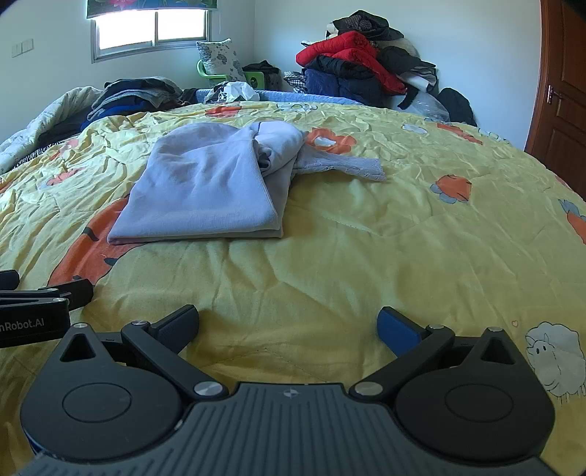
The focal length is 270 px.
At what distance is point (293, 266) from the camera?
0.179 m

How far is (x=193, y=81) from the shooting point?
195.8cm

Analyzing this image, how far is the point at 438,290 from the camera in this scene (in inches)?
6.29

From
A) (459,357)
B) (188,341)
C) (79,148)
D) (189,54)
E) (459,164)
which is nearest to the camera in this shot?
(459,357)

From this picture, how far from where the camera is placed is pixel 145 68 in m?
1.623

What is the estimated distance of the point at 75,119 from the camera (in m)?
0.682

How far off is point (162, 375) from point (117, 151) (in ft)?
1.512

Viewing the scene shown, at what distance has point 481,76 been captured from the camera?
4.202 ft

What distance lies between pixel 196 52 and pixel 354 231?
252.7 centimetres

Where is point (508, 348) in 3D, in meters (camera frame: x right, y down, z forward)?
(0.072, 0.034, 0.063)

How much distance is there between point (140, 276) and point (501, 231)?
0.323 metres

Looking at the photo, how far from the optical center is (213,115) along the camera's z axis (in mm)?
551

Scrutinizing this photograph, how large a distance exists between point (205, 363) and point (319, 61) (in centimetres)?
171.1

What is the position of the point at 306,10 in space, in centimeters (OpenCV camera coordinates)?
(15.4, -212.1, 178.8)

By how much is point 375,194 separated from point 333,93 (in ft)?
4.431

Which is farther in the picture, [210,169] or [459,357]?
[210,169]

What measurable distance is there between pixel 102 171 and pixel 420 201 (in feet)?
1.373

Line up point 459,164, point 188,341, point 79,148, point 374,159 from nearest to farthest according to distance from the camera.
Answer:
point 188,341, point 374,159, point 459,164, point 79,148

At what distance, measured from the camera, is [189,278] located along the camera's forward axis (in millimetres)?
168

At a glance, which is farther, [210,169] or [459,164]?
[459,164]

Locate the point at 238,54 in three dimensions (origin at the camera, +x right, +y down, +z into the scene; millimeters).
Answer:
(-507, -1920, 2224)

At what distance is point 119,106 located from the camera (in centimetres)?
59.4

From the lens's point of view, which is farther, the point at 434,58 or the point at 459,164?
the point at 434,58
